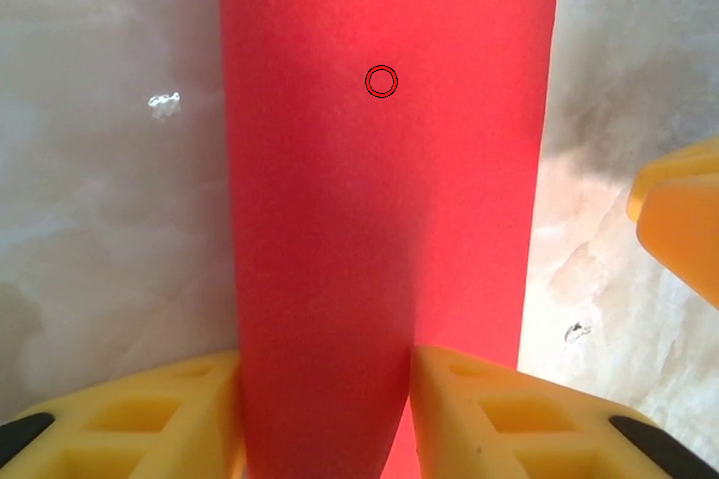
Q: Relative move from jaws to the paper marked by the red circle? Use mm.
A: 8 millimetres right, 54 millimetres up, 9 millimetres forward
